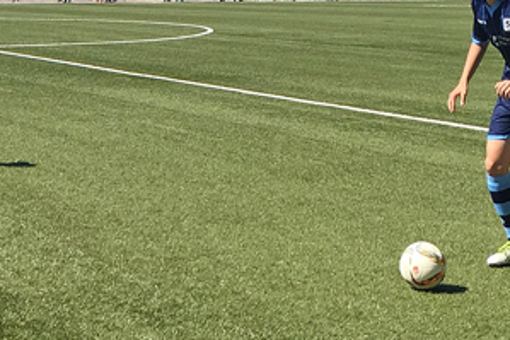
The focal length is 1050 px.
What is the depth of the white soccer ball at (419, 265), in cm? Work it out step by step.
Edge pixels: (422, 240), (422, 290)
Physical size ≈ 26.2 cm
Size in the image = 290 − 240 = 50 px
Depth = focal length × physical size / size in the image = 1050 × 26.2 / 50 = 550.2 cm
